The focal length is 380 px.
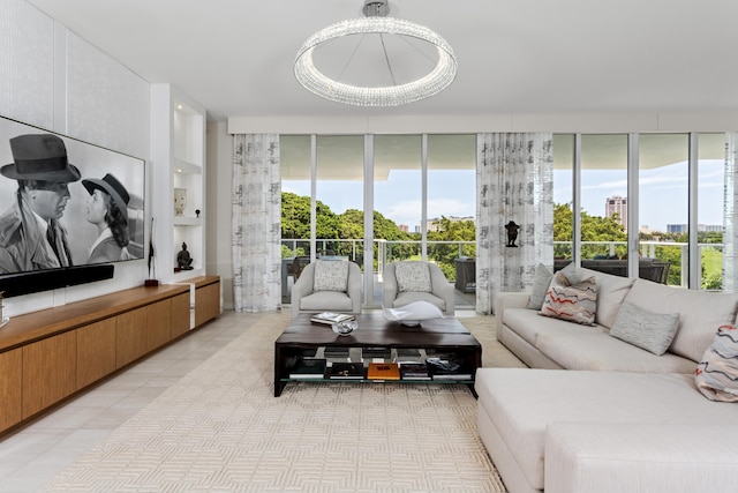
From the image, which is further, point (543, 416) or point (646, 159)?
point (646, 159)

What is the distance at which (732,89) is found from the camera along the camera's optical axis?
177 inches

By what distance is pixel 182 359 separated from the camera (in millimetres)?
3451

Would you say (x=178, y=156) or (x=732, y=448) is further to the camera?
(x=178, y=156)

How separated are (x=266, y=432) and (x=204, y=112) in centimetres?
440

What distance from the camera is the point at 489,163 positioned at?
5555mm

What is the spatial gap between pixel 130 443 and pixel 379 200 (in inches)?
170

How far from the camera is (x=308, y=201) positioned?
5758mm

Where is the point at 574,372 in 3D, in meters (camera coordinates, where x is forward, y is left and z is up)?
(2.05, -1.11, -0.67)

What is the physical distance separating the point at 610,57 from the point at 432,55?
1706 millimetres

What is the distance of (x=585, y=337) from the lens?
8.84 ft

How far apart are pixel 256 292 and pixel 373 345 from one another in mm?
3400

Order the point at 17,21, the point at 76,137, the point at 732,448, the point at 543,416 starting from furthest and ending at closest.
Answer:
the point at 76,137, the point at 17,21, the point at 543,416, the point at 732,448

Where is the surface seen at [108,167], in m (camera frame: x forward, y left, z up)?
(3.44, 2.34, 0.71)

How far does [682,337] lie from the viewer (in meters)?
2.31

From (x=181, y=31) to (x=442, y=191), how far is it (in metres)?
3.80

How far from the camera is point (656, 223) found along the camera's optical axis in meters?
5.58

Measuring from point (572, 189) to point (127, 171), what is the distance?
225 inches

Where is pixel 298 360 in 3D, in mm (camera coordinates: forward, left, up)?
(2934, 545, -877)

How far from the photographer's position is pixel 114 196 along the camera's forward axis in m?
3.53

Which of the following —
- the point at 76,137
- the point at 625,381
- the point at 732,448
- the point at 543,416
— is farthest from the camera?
the point at 76,137

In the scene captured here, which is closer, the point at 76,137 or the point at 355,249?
the point at 76,137

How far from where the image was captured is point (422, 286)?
4.66m
